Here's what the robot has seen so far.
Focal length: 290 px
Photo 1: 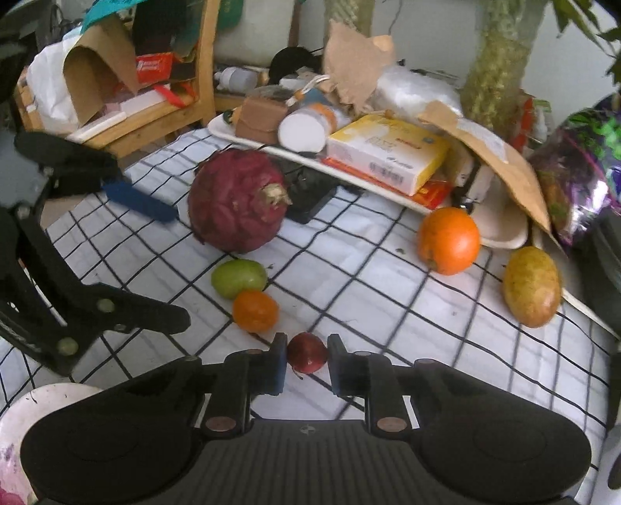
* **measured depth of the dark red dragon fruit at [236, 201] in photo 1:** 185 mm
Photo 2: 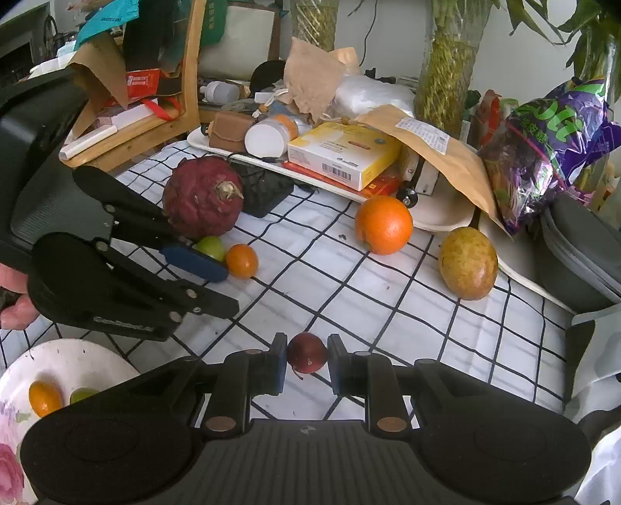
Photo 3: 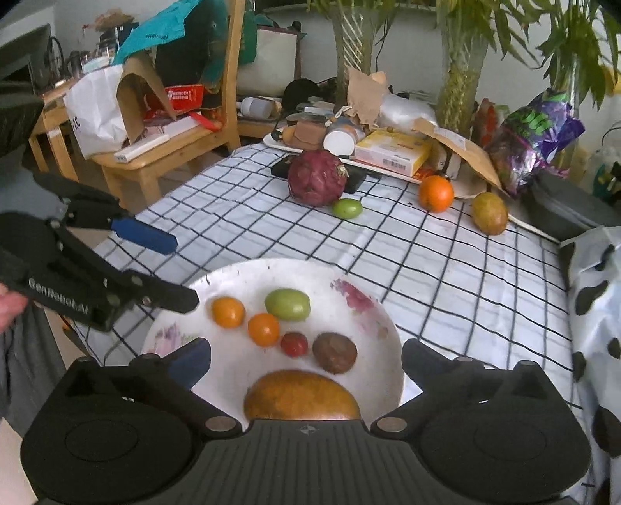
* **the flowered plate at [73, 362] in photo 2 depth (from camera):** 147 mm
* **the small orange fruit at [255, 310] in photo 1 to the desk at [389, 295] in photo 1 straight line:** 97 mm
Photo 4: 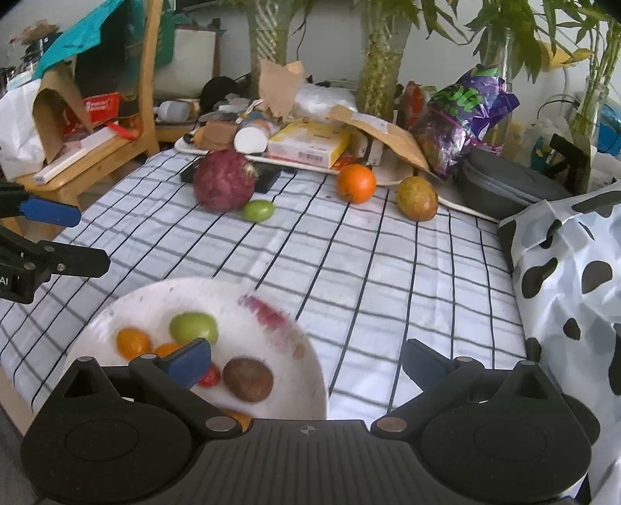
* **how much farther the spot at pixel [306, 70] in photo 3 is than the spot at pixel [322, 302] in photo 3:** 781 mm
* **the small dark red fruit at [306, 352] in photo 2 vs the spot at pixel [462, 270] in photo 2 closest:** the small dark red fruit at [306, 352] in photo 2
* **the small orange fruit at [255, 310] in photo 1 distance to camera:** 173 mm
